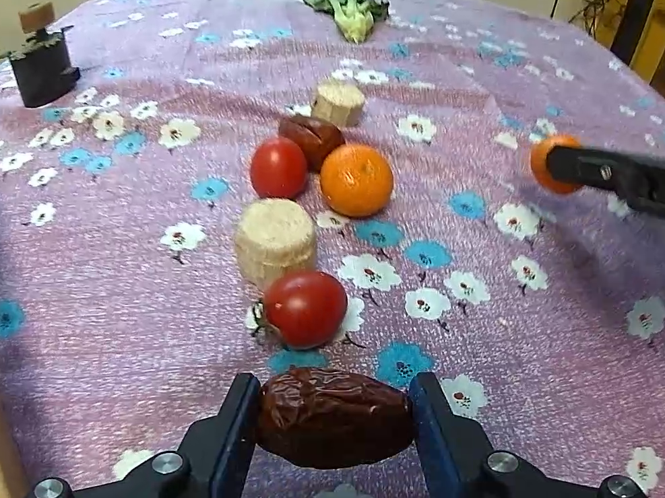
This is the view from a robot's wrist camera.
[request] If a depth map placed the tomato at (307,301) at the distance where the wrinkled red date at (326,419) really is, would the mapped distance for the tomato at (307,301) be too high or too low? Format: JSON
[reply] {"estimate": "too low"}
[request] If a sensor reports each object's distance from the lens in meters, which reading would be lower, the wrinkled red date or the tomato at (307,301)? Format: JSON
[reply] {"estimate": "the wrinkled red date"}
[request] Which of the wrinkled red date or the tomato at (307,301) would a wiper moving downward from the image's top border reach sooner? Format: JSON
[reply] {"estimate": "the tomato"}
